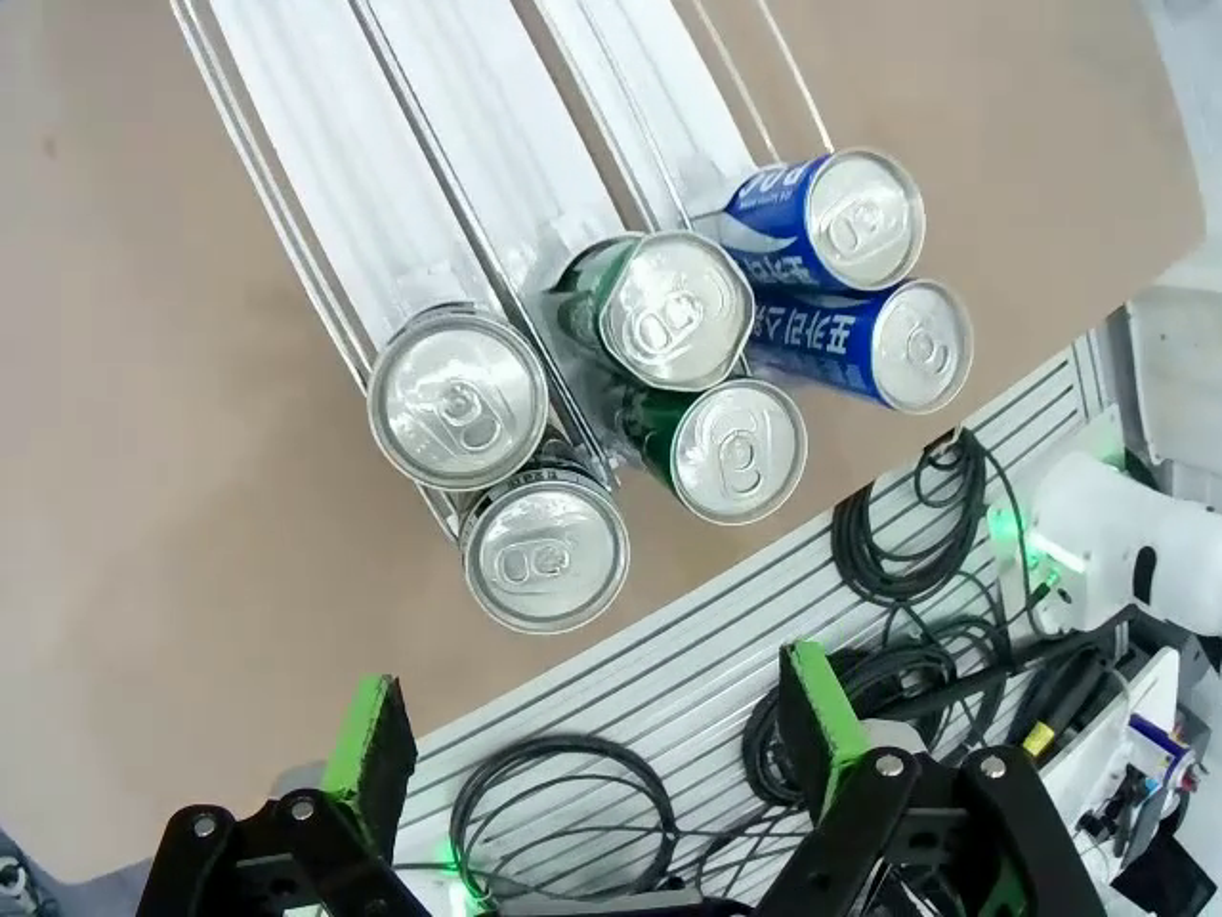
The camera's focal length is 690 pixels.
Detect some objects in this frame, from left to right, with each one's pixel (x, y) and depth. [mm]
green soda can: [667, 310]; 212 mm
green soda can: [734, 451]; 231 mm
blue soda can: [848, 220]; 220 mm
blue soda can: [905, 348]; 238 mm

